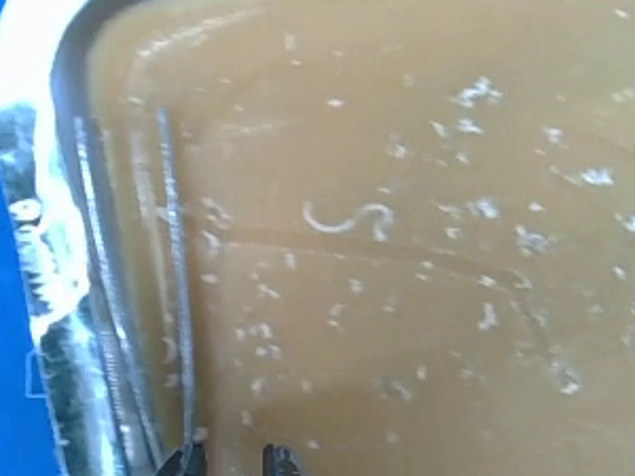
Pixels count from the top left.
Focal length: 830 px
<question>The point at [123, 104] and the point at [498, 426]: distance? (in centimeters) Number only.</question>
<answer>9.2</answer>
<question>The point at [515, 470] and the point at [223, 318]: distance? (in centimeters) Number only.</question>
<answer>6.2</answer>
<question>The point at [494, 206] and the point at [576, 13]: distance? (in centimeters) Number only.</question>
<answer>3.4</answer>
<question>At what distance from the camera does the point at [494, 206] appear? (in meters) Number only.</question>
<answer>0.147</answer>
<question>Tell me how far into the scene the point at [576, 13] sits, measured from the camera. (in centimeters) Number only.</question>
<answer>14.2</answer>
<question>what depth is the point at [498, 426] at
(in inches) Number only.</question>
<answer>5.9</answer>
